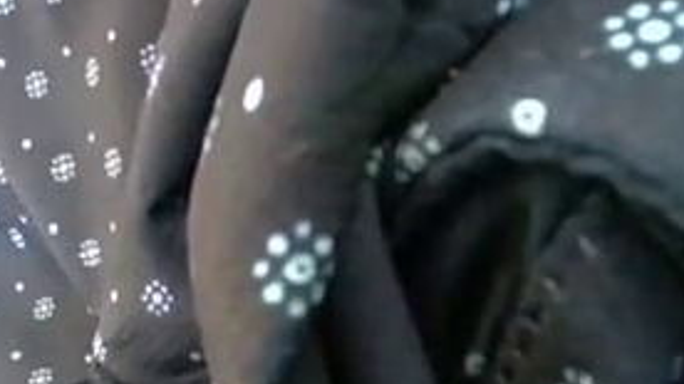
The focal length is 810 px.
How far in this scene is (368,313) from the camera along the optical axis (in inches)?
2.77

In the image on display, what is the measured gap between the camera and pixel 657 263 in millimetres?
71

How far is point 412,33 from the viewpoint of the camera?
7.5 cm

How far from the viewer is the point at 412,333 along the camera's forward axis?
7.2 centimetres

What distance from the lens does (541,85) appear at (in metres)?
0.071

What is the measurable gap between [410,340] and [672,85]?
31 mm

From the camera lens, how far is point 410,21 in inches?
2.94

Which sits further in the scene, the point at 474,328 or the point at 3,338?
the point at 3,338

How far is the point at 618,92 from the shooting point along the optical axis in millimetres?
69

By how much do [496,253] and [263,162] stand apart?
24mm

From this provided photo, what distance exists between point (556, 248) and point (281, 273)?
0.025 meters

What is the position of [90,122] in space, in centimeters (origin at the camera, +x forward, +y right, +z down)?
(13.8, -4.4, -1.2)

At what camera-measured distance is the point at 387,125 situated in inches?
2.91

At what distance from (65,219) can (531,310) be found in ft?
0.305

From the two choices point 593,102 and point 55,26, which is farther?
point 55,26

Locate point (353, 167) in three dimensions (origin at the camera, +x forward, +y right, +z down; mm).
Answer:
(71, 1, -2)

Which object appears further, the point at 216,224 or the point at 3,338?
the point at 3,338

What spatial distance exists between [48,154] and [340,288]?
91 mm

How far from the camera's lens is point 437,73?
75mm

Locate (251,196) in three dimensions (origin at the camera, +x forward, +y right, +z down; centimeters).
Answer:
(6.9, -0.8, 0.0)
